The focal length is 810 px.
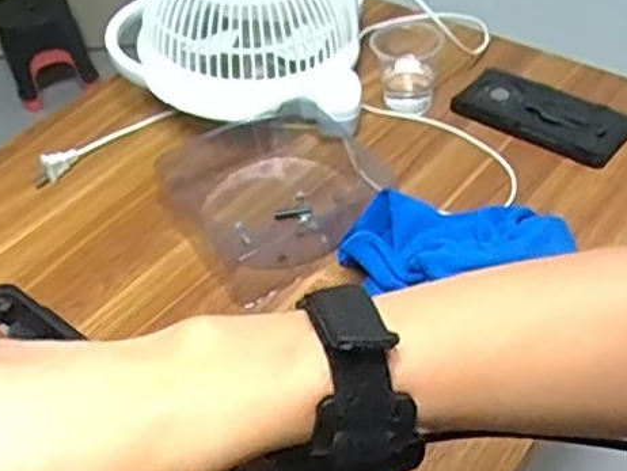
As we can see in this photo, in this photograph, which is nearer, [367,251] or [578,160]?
[367,251]

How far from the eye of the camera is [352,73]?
0.821 m

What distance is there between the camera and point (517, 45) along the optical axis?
93.6 cm

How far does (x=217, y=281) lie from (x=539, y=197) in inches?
12.02

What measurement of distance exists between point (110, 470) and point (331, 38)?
2.079 ft

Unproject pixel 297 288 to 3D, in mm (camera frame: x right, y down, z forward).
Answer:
(-13, 44, 676)

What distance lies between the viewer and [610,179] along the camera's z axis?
0.731 m

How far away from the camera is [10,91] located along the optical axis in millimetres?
2670

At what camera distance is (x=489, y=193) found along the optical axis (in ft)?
2.505

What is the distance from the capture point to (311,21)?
81.3 cm

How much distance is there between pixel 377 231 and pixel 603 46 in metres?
0.371

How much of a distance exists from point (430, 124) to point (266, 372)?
0.586m

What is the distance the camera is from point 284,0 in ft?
2.590

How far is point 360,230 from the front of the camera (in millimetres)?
659

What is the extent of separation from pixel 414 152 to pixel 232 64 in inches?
7.73

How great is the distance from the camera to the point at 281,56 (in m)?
0.800

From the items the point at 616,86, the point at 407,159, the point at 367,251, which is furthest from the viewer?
the point at 616,86

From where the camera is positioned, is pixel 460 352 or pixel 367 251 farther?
pixel 367 251

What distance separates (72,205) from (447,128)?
37.8cm

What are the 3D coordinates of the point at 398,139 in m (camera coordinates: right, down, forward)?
(0.084, -0.096, 0.799)

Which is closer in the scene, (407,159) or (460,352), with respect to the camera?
(460,352)

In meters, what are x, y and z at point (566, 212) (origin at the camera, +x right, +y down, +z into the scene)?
(0.235, -0.022, 0.739)

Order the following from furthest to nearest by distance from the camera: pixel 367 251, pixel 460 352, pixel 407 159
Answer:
pixel 407 159
pixel 367 251
pixel 460 352
